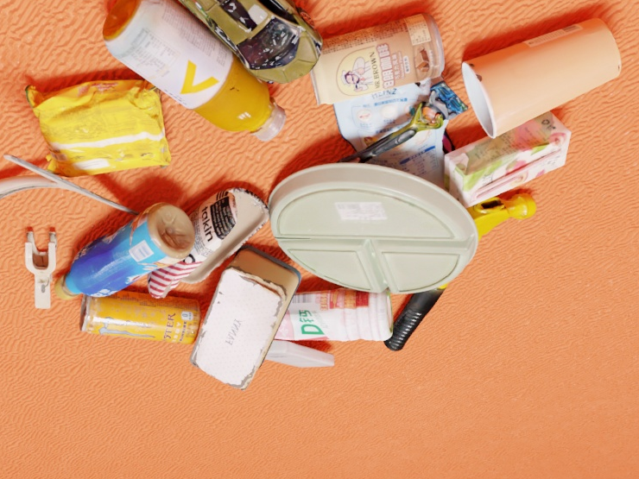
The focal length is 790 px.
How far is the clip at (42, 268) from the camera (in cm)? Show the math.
Endpoints: (50, 228), (48, 308)
True span ~ 9.3 cm
Span in pixels = sqrt((50 - 48)**2 + (308 - 228)**2) = 80 px
Depth = focal length * true span / span in pixels = 790 * 9.3 / 80 = 91.8 cm
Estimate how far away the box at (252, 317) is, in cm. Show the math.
Endpoints: (271, 255), (215, 377)
True span ~ 16.2 cm
Span in pixels = sqrt((271 - 215)**2 + (377 - 255)**2) = 134 px
Depth = focal length * true span / span in pixels = 790 * 16.2 / 134 = 95.5 cm
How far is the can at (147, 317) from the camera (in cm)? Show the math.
Endpoints: (81, 310), (200, 323)
True span ~ 15.0 cm
Span in pixels = sqrt((200 - 81)**2 + (323 - 310)**2) = 120 px
Depth = focal length * true span / span in pixels = 790 * 15.0 / 120 = 98.8 cm
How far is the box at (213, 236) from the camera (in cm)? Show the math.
Endpoints: (148, 291), (256, 195)
True span ~ 16.3 cm
Span in pixels = sqrt((256 - 148)**2 + (291 - 195)**2) = 144 px
Depth = focal length * true span / span in pixels = 790 * 16.3 / 144 = 89.4 cm
